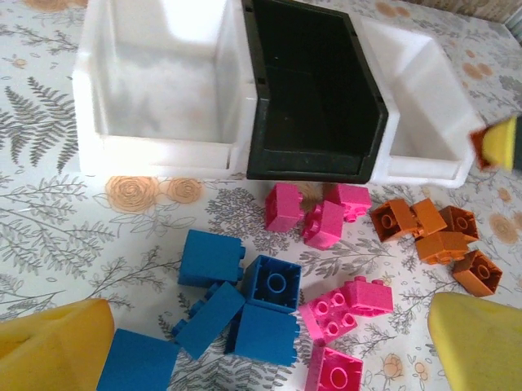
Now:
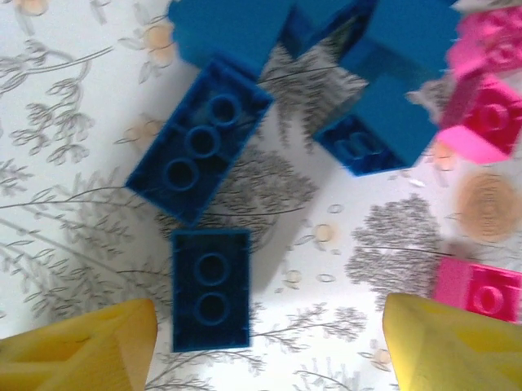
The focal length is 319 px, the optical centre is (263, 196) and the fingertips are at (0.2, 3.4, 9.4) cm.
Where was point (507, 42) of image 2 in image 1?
[334, 319]
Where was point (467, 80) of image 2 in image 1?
[319, 346]
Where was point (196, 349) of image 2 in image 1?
out of view
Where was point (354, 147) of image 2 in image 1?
out of view
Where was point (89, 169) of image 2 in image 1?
out of view
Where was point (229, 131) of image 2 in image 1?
out of view
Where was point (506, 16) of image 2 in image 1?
[328, 301]
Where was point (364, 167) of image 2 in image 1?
out of view
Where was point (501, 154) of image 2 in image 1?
out of view
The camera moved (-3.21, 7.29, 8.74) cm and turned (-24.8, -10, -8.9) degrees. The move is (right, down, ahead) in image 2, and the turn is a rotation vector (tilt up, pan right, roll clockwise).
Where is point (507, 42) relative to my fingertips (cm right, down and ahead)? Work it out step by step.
Match in image 1: (334, 319)
Lens distortion: small
Corrected for the turn = (334, 319) rotated by (24.8, 10, 8.9) degrees = (379, 191)
Parallax in y = 191 - 42 = 149 px
Pixels from centre = 191 - 196 = -5 px
Depth = (focal length × move down - pixels from centre × move ahead) / parallax = (319 × 7.29 - (-5) × 8.74) / 149 = (2325.51 - (-43.7)) / 149 = 2369.21 / 149 = 15.9 cm
Right of the camera = (x - centre x) × depth / focal length = (507 - 263) × 15.9 / 319 = 12.2 cm
Down from the camera = (y - centre y) × depth / focal length = (42 - 196) × 15.9 / 319 = -7.7 cm
From the fingertips = (right, down, depth) - fingertips = (12.2, -7.7, 15.9) - (0.2, 3.4, 9.4) = (12.0, -11.1, 6.5) cm
Between the fingers? no
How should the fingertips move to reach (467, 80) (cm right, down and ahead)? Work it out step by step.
Match in image 1: (319, 346)
Lens distortion: small
Corrected for the turn = (319, 346) rotated by (24.8, 10, 8.9) degrees = (358, 211)
Parallax in y = 211 - 80 = 131 px
Pixels from centre = 211 - 196 = 15 px
Depth = (focal length × move down - pixels from centre × move ahead) / parallax = (319 × 7.29 - 15 × 8.74) / 131 = (2325.51 - 131.1) / 131 = 2194.41 / 131 = 16.8 cm
Right of the camera ≈ 10.9 cm
Down from the camera ≈ -6.2 cm
From the fingertips = (right, down, depth) - fingertips = (10.9, -6.2, 16.8) - (0.2, 3.4, 9.4) = (10.7, -9.6, 7.4) cm
Between the fingers? no
